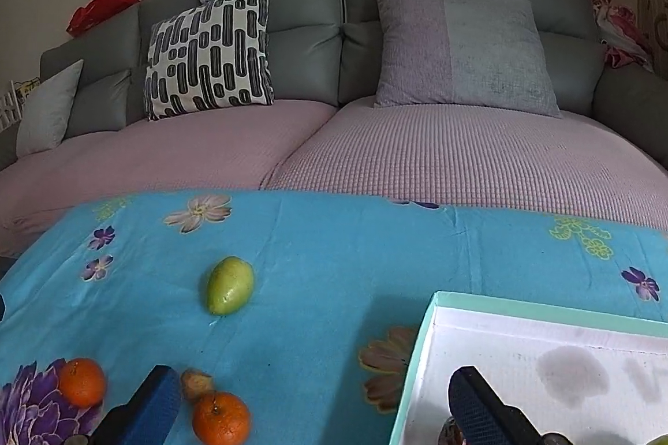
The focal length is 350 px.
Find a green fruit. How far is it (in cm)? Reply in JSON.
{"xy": [232, 277], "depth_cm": 26.7}
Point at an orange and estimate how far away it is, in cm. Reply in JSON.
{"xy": [222, 421], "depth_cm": 17.8}
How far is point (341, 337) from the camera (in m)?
0.24
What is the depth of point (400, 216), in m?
0.34
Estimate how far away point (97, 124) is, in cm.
105.9
